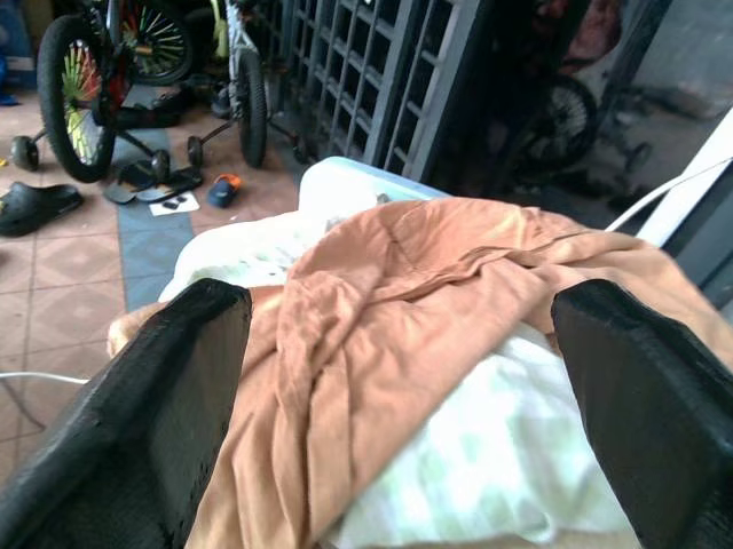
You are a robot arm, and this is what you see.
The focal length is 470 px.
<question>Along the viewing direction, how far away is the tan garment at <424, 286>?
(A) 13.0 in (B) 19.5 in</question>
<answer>A</answer>
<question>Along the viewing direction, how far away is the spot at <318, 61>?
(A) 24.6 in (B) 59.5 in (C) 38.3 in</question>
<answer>B</answer>
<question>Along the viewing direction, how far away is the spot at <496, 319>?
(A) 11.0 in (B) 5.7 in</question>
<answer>A</answer>
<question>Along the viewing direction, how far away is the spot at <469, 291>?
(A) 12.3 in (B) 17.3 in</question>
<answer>A</answer>
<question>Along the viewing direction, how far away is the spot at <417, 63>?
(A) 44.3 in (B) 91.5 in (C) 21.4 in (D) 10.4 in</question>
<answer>A</answer>
